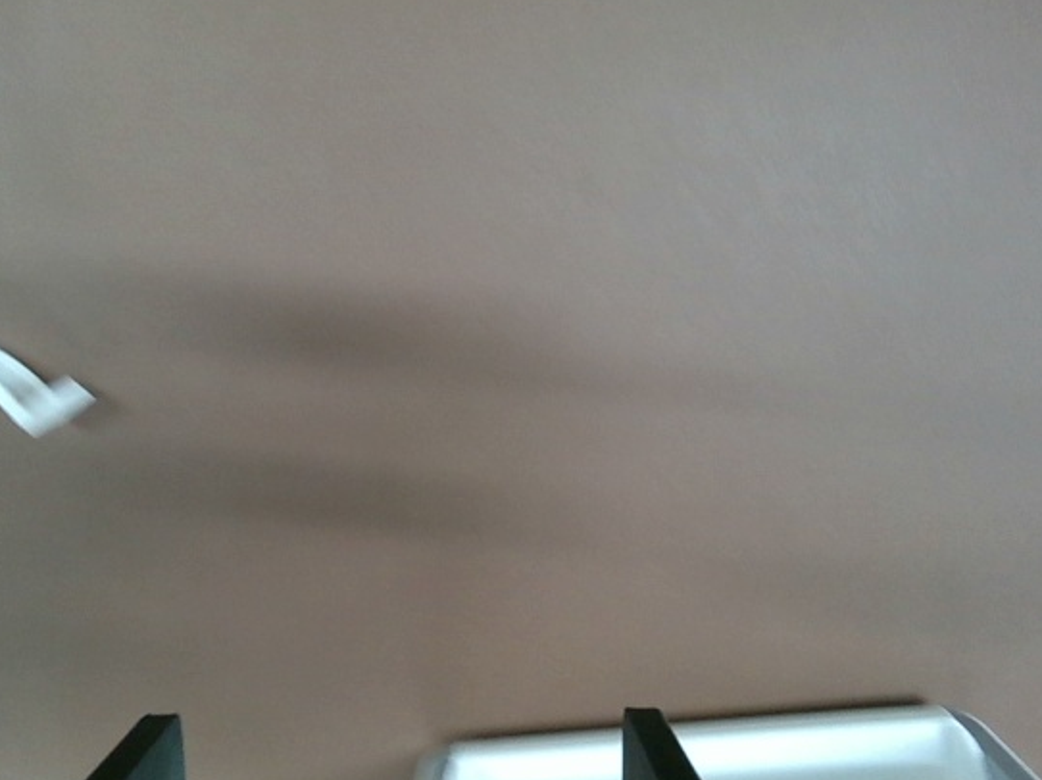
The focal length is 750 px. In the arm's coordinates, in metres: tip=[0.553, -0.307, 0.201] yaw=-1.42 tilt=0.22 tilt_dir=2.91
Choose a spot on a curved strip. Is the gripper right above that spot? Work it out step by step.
Curved strip: at (39, 406)
Spot straight below the gripper: (467, 449)
Gap right in the image: about -0.210 m
Gap up in the image: about 0.024 m
Image right, in the arm's axes = (cos(yaw), sin(yaw)) = (cos(-1.42), sin(-1.42)) = (0.150, -0.989)
Image up, in the arm's axes = (-sin(yaw), cos(yaw)) = (0.989, 0.150)
Move = gap right * image right + gap up * image up = -0.210 * (0.150, -0.989) + 0.024 * (0.989, 0.150) = (-0.008, 0.211) m
Target = tip + move = (0.553, -0.307) + (-0.008, 0.211) = (0.545, -0.096) m
Distance to move = sqrt((-0.008)^2 + 0.211^2) = 0.211 m
Lined up (within 0.02 m)? 0.211 >= 0.02, so no
